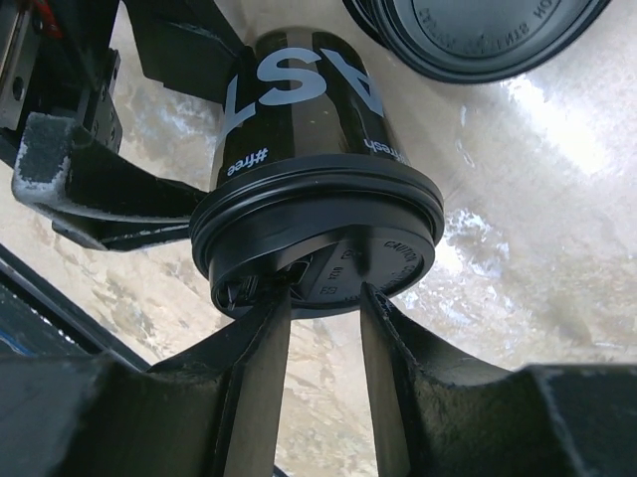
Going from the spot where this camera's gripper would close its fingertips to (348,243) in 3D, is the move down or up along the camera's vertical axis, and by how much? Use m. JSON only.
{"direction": "up", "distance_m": 0.018}

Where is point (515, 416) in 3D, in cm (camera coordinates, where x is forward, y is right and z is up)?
(3.5, 1.7, -1.6)

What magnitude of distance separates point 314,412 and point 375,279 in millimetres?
219

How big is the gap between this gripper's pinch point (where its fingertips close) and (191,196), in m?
0.064

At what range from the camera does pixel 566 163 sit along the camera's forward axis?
0.633 feet

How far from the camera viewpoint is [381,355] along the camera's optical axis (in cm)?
9.2

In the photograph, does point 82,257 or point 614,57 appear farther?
point 82,257

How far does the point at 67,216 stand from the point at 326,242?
8.6 centimetres

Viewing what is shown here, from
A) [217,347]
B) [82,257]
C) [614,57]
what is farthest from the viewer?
[82,257]

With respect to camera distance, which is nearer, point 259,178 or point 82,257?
point 259,178

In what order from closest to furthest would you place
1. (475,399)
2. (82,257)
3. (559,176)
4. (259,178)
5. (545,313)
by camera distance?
(475,399) → (259,178) → (559,176) → (545,313) → (82,257)

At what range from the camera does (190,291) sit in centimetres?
30.0

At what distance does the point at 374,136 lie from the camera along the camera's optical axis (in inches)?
4.87

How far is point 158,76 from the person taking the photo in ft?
0.611

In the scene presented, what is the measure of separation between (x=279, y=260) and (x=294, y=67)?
0.071m

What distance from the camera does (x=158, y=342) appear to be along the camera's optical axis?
33.5cm

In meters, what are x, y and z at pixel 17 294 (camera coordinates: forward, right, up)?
(0.360, -0.288, -0.047)

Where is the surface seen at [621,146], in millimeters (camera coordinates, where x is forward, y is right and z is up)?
(184, 140, 47)

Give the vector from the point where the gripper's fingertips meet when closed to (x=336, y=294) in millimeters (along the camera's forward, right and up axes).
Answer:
(0, 5, -1)

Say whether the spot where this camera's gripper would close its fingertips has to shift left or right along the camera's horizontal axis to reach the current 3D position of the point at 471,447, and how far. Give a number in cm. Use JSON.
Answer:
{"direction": "right", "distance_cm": 1.8}

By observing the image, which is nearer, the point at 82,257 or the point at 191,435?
the point at 191,435

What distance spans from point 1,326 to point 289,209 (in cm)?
42.3

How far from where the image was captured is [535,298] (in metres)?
0.227

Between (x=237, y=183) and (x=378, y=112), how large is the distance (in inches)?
2.31

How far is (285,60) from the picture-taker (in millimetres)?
139

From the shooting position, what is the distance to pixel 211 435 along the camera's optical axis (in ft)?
0.189

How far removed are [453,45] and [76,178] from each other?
152mm
